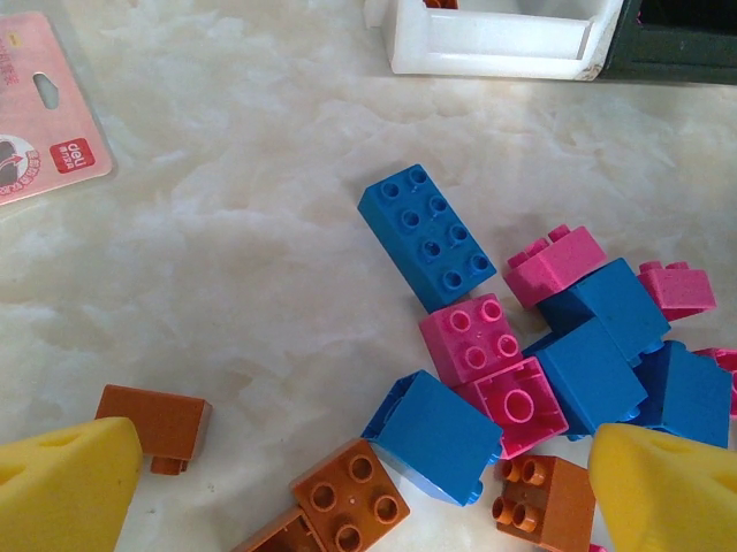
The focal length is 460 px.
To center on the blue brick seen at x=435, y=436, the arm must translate right.
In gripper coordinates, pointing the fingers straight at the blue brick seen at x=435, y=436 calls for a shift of 0.026 m right and 0.049 m down.
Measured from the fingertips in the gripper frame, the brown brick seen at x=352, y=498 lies 0.004 m left, 0.066 m down and 0.039 m forward.
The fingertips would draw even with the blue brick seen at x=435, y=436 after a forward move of 0.051 m.
